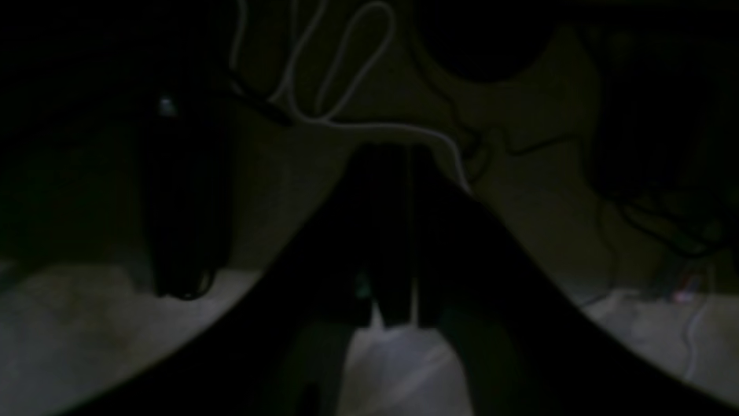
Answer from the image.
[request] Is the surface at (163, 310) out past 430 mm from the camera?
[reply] yes
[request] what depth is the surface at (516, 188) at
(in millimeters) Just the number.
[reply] 598
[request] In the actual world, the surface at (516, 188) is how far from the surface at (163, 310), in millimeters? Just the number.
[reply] 536
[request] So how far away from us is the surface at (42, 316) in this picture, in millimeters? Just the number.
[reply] 614
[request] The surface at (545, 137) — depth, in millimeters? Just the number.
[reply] 579
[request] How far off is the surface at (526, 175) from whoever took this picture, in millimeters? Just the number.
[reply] 593
